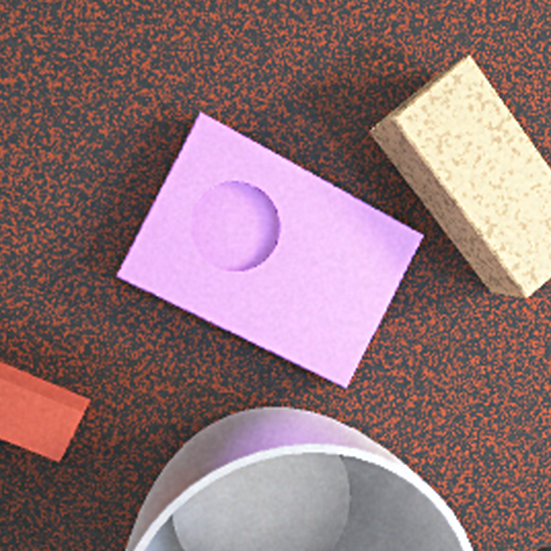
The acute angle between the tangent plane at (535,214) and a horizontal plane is 0°.
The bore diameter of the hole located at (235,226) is 2.9 centimetres.
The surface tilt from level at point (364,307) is 0°.
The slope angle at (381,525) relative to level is 79°.
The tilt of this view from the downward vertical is 8°.
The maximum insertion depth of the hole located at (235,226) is 0.4 centimetres.
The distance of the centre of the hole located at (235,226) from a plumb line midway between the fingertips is 5.7 centimetres.
